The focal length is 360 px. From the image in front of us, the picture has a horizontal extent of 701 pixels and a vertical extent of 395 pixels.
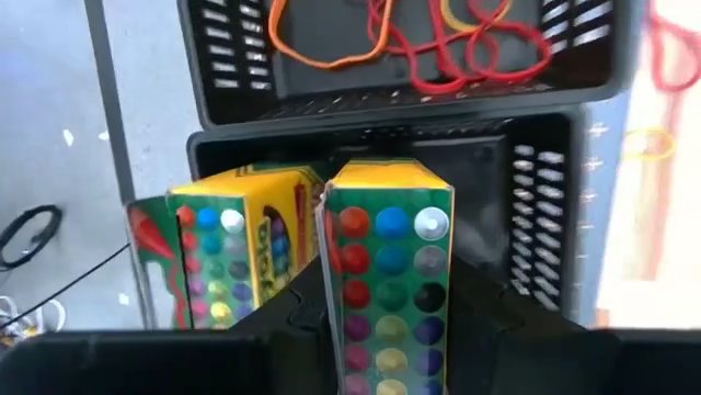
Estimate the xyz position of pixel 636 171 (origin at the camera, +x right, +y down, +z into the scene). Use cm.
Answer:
(23.0, -2.3, 28.5)

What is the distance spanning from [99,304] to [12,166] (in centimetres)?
70.1

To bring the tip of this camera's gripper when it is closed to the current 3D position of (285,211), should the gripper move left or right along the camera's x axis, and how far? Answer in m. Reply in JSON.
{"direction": "left", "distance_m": 0.035}

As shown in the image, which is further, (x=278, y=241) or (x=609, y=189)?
(x=609, y=189)

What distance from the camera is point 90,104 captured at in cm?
135.4

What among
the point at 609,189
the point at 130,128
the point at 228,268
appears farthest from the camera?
the point at 130,128

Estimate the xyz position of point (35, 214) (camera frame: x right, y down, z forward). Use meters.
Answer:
(-1.340, 0.058, 1.480)

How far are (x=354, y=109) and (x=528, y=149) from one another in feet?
0.254

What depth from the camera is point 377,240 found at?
7.7cm

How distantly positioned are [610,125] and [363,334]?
29.8 cm

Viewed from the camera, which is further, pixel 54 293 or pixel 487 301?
pixel 54 293

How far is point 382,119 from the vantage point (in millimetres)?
131

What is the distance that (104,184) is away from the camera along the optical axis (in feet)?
4.715

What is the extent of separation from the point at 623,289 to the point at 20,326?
8.139 feet

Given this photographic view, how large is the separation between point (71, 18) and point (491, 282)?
5.704ft

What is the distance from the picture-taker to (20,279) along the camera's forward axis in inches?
66.41

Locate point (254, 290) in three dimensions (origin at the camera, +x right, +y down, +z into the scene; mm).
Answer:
(-30, 27, 108)

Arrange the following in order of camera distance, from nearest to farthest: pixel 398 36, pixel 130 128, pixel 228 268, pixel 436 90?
pixel 228 268, pixel 436 90, pixel 398 36, pixel 130 128

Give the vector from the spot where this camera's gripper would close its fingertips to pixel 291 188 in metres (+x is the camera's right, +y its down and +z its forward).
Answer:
(-0.033, -0.024, 0.024)

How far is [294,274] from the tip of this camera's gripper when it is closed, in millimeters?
41

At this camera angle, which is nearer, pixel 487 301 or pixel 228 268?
pixel 487 301

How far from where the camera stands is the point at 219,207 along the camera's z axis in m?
0.104

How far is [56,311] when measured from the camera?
1.691 meters

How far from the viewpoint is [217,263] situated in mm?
107

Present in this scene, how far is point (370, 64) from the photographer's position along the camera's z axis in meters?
0.173

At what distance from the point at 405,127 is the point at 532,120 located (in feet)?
0.174

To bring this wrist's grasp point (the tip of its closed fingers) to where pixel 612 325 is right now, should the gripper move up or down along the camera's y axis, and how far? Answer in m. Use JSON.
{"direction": "down", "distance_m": 0.095}
